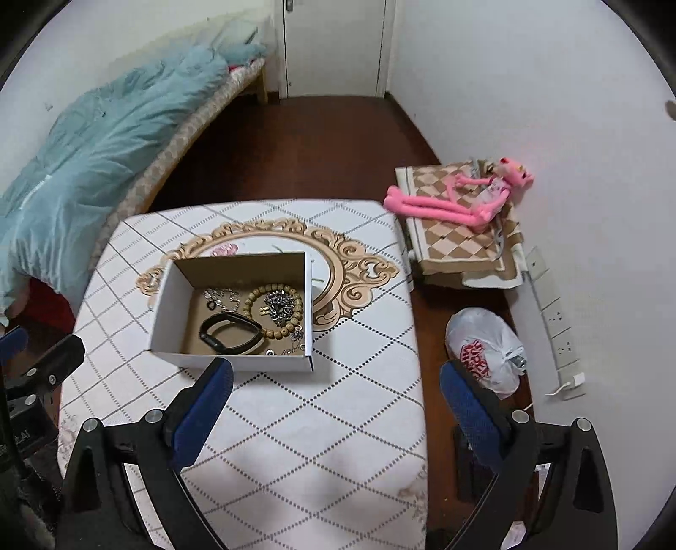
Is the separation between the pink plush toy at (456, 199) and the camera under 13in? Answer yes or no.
no

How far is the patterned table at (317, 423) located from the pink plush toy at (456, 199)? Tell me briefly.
Around 32.4in.

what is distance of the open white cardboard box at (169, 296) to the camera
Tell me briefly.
10.8in, roughly.

